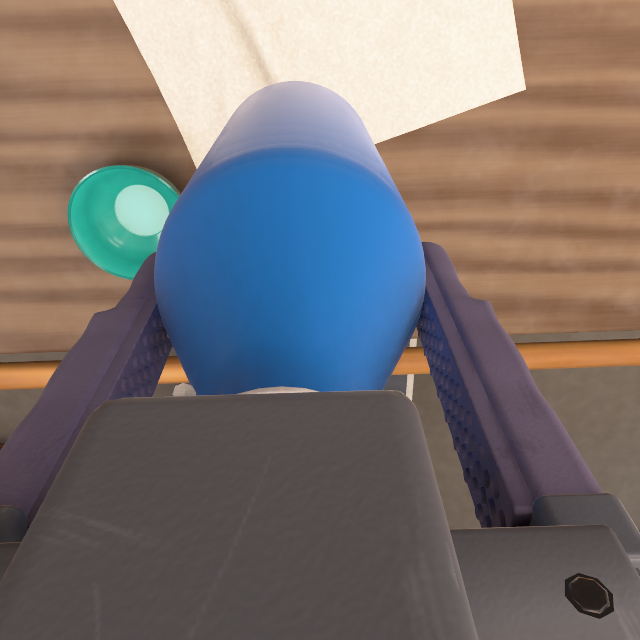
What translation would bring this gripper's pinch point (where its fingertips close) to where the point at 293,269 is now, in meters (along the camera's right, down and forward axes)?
(0.002, 0.006, -0.067)

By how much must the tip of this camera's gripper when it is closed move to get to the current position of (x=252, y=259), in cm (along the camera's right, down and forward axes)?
(-0.6, 0.4, -6.4)

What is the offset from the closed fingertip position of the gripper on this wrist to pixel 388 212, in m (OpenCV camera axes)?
(0.023, -0.009, -0.045)

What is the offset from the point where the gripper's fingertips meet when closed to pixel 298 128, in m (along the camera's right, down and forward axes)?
(0.001, -0.036, -0.023)

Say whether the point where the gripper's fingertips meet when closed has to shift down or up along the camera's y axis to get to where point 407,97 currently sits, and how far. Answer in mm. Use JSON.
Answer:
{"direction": "up", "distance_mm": 209}

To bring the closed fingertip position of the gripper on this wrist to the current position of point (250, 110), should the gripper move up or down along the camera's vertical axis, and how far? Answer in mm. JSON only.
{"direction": "up", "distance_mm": 58}

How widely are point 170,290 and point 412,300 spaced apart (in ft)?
0.18

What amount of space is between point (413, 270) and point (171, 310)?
0.184 ft

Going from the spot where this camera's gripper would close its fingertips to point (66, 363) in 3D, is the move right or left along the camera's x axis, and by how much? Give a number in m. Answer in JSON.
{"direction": "left", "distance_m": 0.046}

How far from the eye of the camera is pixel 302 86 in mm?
221

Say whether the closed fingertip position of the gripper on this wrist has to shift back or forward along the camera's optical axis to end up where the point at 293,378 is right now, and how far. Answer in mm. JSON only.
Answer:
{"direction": "back", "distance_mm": 83}

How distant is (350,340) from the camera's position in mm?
97

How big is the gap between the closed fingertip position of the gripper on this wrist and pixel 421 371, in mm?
555

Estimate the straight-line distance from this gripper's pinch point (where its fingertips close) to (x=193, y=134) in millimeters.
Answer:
441

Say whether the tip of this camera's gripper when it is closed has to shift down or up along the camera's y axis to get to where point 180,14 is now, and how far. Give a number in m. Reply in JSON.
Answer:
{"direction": "up", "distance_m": 0.269}

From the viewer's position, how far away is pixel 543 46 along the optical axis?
0.52 m

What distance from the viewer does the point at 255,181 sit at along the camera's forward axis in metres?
0.12

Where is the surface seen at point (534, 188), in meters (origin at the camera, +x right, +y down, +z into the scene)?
(0.238, -0.146, 0.594)

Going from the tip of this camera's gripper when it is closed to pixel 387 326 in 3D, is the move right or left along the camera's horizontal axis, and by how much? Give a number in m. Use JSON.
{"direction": "right", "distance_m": 0.021}

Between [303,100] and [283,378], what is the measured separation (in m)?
0.14
